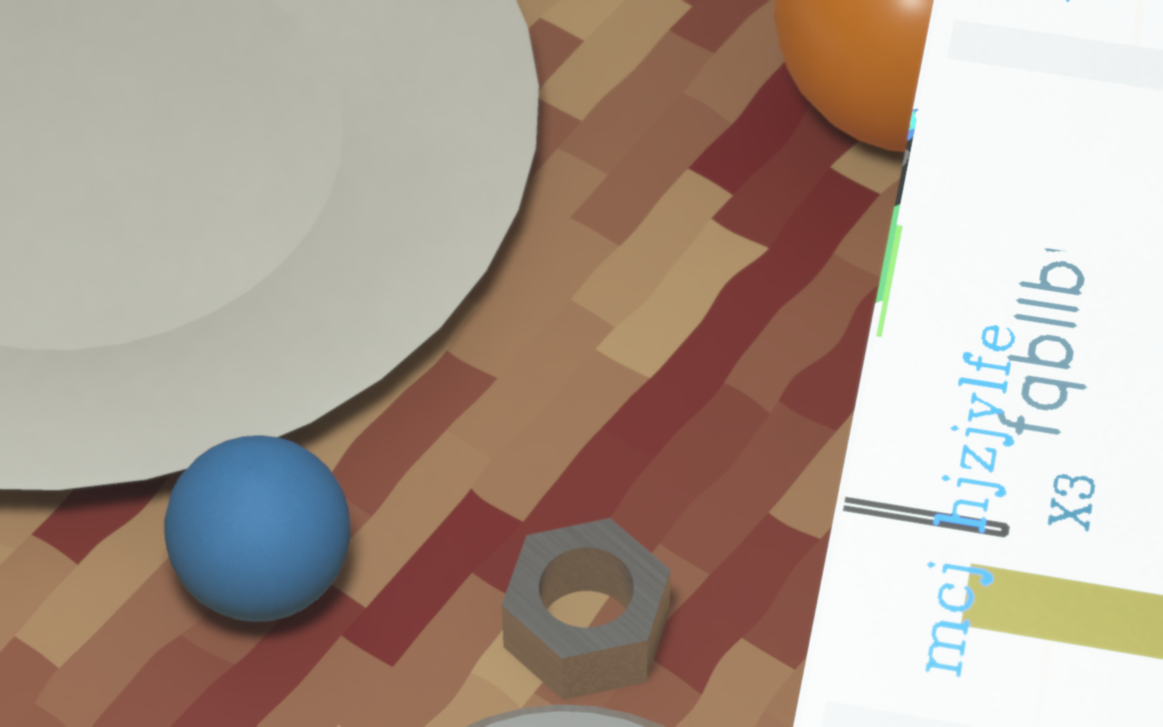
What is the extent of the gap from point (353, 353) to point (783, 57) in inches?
5.04

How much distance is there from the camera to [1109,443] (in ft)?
1.346

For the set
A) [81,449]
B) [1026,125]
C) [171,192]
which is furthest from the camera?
[171,192]

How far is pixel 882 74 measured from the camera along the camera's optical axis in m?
0.785

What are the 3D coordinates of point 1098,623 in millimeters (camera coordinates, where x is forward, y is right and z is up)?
(395, 59, -30)

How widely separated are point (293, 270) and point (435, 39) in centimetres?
7.4

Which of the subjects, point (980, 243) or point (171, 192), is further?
point (171, 192)

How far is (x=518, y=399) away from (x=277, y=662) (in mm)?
87

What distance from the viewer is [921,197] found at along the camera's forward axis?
1.422 ft

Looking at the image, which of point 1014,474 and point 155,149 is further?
point 155,149

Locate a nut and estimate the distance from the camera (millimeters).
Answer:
(588,569), 745 millimeters

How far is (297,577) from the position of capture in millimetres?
723

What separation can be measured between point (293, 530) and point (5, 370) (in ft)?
0.320

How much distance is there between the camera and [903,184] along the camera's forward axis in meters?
0.435

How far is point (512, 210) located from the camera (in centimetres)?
79.6

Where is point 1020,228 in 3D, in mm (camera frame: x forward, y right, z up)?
(430, 55, 17)

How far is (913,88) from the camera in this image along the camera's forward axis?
2.575ft

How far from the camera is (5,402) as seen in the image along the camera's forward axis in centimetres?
76.9
